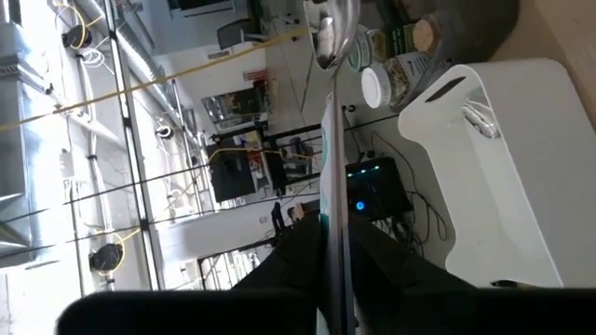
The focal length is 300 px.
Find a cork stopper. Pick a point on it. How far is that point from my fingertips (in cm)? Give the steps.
Where the fingertips would meet: pixel (328, 223), depth ≈ 11.0 cm
Cork stopper: pixel (426, 33), depth ≈ 28.9 cm
Forward = object depth - fingertip depth = 28.9 - 11.0 = 17.9 cm
Right of the fingertips ≈ 11.2 cm
Down from the fingertips ≈ -15.1 cm
Total distance = √(forward² + right² + down²) = √(17.9² + 11.2² + (-15.1)²) = 26.0 cm
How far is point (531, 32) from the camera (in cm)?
25.4
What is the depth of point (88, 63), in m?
4.028
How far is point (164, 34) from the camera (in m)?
4.703
